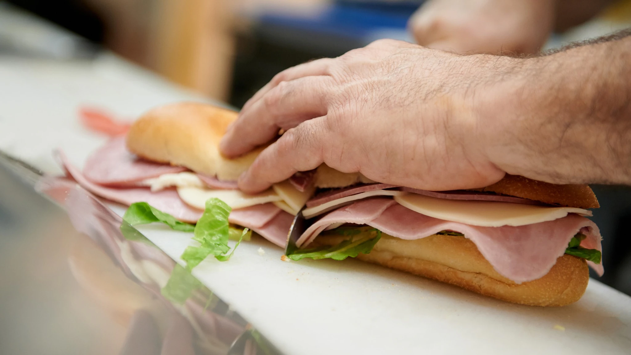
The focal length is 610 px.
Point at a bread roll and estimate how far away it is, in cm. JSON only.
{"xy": [209, 128], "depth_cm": 33.8}
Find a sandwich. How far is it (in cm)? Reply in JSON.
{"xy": [362, 212], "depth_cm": 28.3}
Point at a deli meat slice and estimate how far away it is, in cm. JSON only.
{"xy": [491, 241], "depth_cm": 25.9}
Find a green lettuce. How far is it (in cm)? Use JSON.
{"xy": [202, 230], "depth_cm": 28.8}
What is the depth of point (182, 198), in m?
0.312
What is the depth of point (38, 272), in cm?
24.0
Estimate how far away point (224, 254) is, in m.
0.278
